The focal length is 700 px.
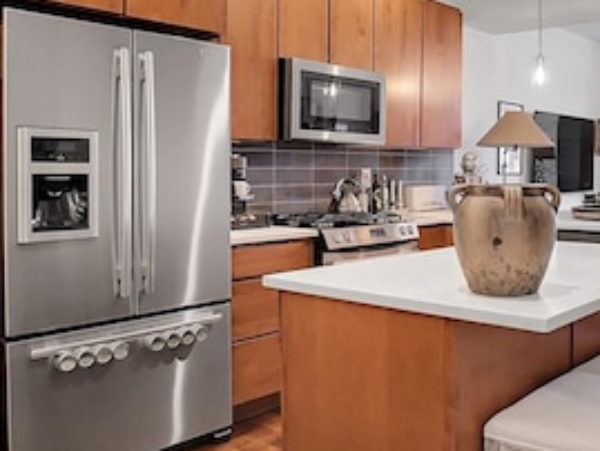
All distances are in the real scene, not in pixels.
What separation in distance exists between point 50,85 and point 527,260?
73.7 inches

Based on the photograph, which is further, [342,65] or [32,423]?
[342,65]

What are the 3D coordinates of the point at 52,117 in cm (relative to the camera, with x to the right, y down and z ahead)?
(-86, -40, 271)

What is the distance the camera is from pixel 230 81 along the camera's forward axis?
3519 mm

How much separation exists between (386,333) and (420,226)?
8.57 feet

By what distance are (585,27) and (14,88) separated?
6595 mm

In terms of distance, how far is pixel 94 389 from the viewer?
113 inches

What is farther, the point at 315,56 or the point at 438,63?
the point at 438,63

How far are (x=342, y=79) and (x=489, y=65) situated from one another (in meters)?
2.54

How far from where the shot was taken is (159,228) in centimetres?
298

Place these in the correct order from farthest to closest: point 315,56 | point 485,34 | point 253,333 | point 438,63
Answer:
1. point 485,34
2. point 438,63
3. point 315,56
4. point 253,333

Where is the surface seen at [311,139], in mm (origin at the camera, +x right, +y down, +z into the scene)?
(81, -485, 3959)

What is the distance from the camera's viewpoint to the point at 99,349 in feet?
9.25

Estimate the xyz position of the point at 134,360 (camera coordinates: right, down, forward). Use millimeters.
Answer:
(-617, 522, 2965)

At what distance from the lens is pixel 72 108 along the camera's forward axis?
2.76 metres

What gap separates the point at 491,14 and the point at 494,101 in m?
1.10

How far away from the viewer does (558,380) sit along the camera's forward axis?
1.86m

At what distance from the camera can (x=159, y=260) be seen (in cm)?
300

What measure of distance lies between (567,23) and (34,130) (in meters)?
4.23

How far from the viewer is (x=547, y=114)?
274 inches

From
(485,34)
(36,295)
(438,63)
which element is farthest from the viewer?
(485,34)

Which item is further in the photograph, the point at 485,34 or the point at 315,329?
the point at 485,34

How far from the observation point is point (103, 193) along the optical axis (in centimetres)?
283
